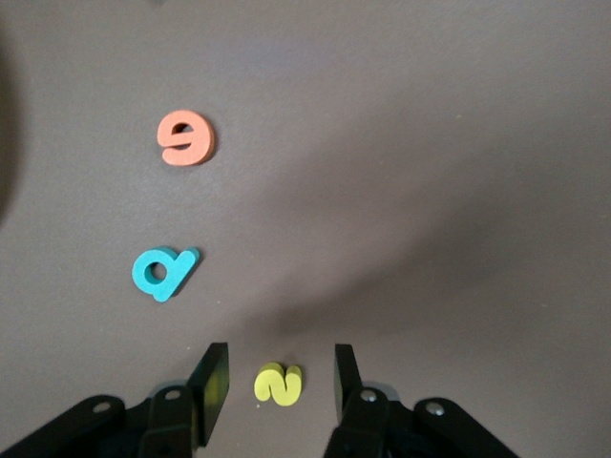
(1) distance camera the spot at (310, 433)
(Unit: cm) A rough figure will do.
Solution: 21 cm
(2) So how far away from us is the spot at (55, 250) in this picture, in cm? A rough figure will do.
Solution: 19 cm
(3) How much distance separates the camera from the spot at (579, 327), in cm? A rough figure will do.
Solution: 20 cm
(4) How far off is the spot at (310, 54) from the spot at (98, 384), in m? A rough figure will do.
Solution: 0.21 m
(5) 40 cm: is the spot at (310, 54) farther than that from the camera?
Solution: Nope
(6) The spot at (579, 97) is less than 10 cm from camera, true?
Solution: Nope
